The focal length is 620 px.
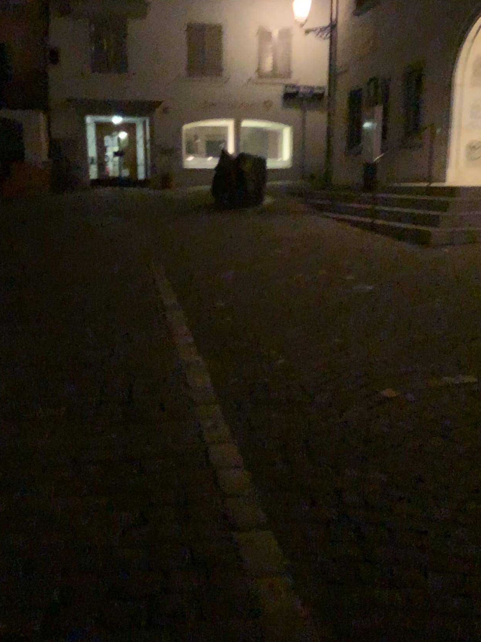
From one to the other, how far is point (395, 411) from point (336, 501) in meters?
0.91

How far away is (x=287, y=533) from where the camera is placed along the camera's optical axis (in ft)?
7.19

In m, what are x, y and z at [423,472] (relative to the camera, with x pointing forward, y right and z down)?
(2.59, 0.75, 0.62)

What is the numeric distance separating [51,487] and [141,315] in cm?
243

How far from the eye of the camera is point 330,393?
3.38 m

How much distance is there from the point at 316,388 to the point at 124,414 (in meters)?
1.06

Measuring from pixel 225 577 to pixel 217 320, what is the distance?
278 centimetres

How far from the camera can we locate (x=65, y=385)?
3375 millimetres

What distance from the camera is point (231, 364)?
3.80 meters

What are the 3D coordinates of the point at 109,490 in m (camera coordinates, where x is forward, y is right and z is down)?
(2.39, -0.50, 0.64)

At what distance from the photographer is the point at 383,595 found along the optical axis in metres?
1.89

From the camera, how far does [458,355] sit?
3908 millimetres

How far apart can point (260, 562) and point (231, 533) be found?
173 mm

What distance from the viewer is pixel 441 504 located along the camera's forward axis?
7.77ft

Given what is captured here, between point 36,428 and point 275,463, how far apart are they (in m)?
1.10

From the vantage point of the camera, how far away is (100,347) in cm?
398

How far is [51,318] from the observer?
454cm

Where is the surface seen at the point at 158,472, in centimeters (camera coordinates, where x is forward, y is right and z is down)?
(255, -33, 61)
